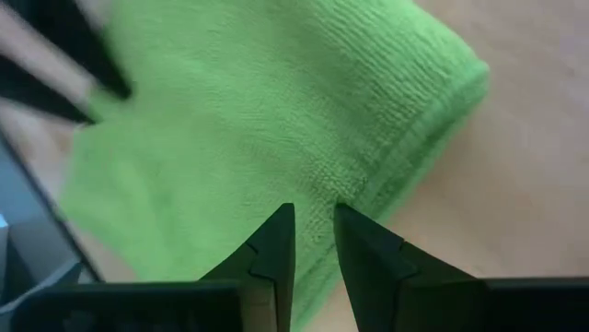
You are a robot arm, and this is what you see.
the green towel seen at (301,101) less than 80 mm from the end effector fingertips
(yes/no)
Yes

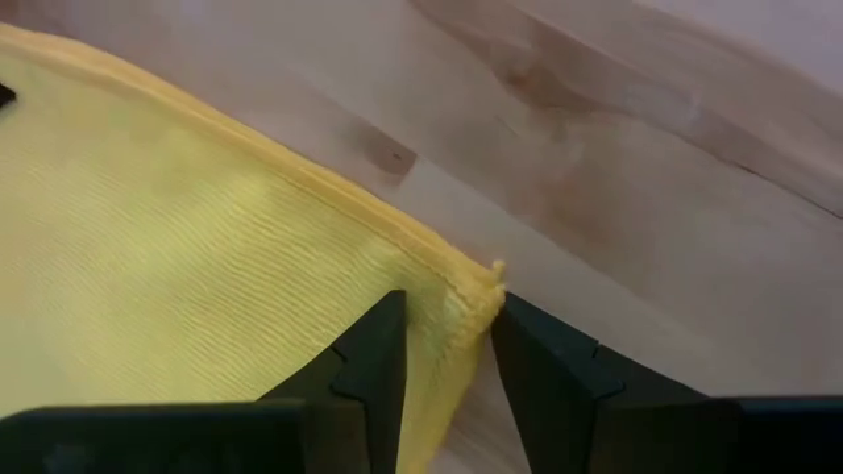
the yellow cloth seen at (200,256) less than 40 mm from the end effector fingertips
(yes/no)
No

